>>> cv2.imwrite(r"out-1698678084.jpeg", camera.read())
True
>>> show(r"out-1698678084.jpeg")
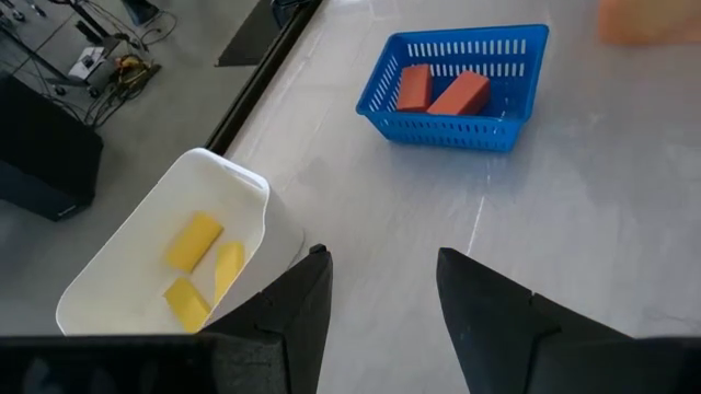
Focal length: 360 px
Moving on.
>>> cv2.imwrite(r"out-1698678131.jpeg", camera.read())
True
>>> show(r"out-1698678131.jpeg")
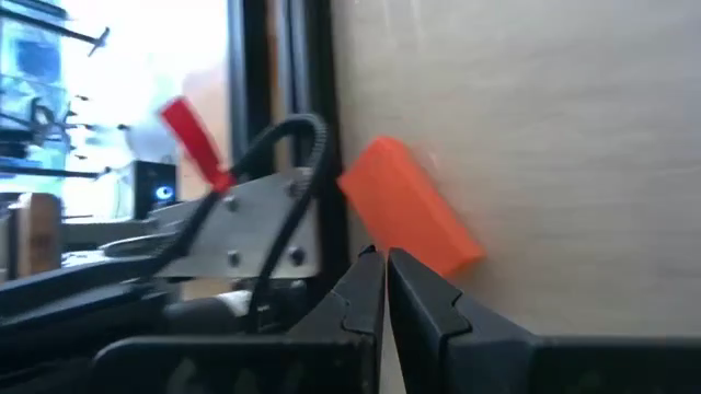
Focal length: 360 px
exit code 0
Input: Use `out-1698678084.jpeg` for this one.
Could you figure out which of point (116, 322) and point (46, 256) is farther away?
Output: point (46, 256)
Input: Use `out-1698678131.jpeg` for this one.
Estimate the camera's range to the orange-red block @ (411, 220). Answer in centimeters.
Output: 13.3 centimeters
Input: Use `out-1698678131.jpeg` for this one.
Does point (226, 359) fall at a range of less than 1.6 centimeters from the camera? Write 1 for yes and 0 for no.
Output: 0
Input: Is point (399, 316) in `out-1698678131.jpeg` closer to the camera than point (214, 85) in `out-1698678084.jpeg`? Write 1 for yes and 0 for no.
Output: 1
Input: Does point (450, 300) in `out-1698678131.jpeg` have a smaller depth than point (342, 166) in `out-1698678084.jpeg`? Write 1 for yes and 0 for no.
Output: 1
